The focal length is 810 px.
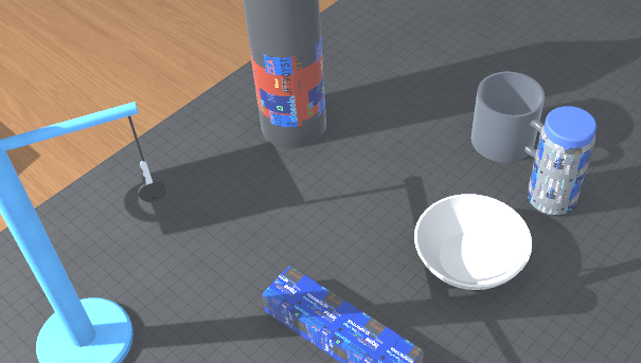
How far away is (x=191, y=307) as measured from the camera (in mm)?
914

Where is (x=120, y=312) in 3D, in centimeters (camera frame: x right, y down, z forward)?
(-22.0, 14.5, 89.8)

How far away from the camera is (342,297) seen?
0.91 metres

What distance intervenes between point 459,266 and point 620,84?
0.40 metres

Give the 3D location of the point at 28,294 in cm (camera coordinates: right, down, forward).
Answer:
(-33.4, 13.0, 93.7)

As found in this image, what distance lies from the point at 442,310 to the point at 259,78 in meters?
0.36

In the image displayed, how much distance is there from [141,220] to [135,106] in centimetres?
35.2

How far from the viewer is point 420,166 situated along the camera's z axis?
3.405 feet

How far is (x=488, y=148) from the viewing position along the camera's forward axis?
40.47 inches

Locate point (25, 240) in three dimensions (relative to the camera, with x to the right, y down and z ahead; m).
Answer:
(-0.263, 0.053, 0.731)

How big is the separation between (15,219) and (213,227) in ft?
1.02

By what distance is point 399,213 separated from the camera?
98.9 centimetres

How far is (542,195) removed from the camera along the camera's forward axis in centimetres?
95.2

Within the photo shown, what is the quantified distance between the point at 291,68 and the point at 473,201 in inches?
10.50

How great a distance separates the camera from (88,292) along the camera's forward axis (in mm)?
934

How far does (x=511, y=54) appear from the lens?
3.853 feet

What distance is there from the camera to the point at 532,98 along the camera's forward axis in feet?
3.39

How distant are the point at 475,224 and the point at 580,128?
0.546 ft
